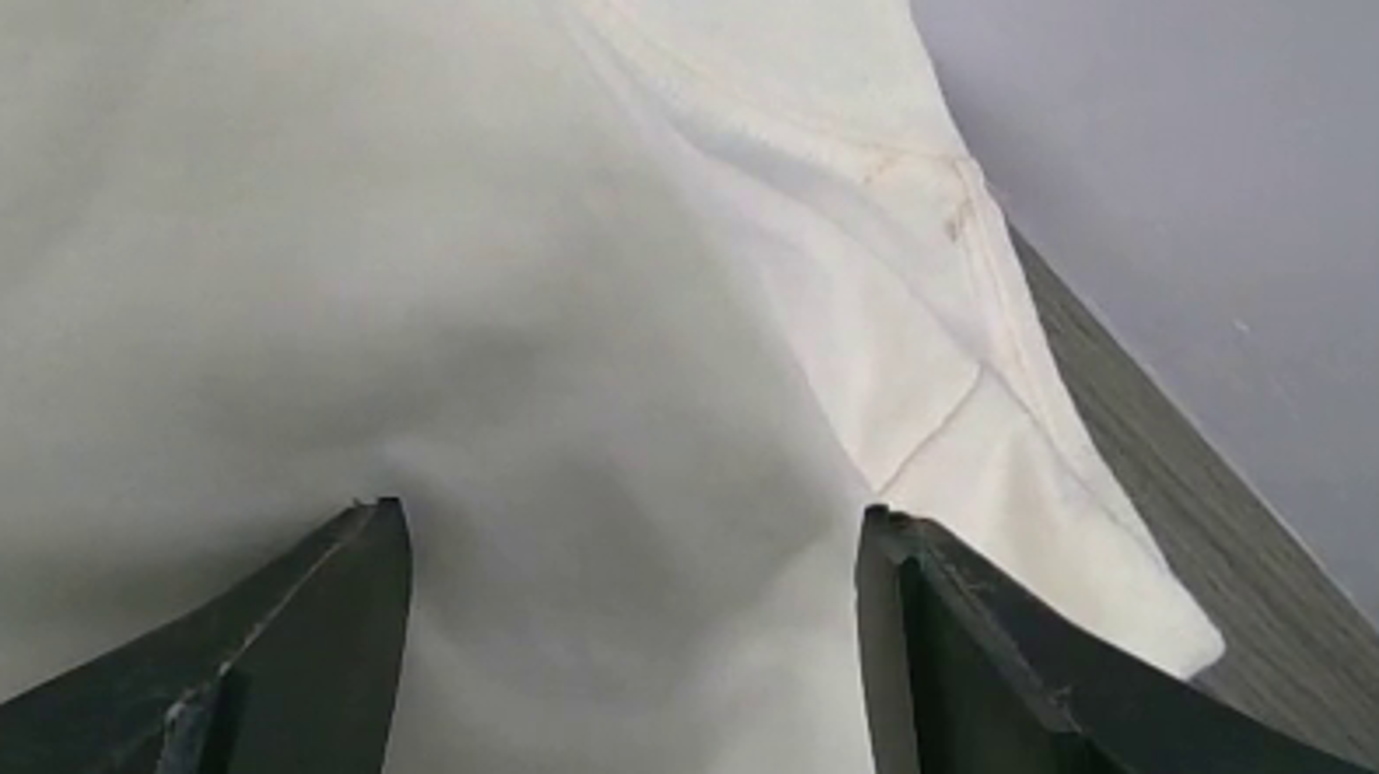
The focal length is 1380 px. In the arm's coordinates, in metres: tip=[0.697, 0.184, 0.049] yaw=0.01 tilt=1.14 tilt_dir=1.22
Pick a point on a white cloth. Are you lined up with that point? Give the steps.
White cloth: at (152, 78)
Going straight down, the gripper lands at: (557, 551)
Offset right in the picture ≈ -0.049 m
Offset up in the picture ≈ 0.046 m
Picture right, in the arm's axes = (cos(yaw), sin(yaw)) = (cos(0.01), sin(0.01)) = (1.000, 0.010)
Picture up, in the arm's axes = (-sin(yaw), cos(yaw)) = (-0.010, 1.000)
Move = offset right × picture right + offset up × picture up = -0.049 × (1.000, 0.010) + 0.046 × (-0.010, 1.000) = (-0.049, 0.046) m
Target = tip + move = (0.697, 0.184) + (-0.049, 0.046) = (0.648, 0.230) m
Length of the move = √((-0.049)² + 0.046²) = 0.067 m
Lined up (within 0.02 m)? 0.067 ≥ 0.02, so no
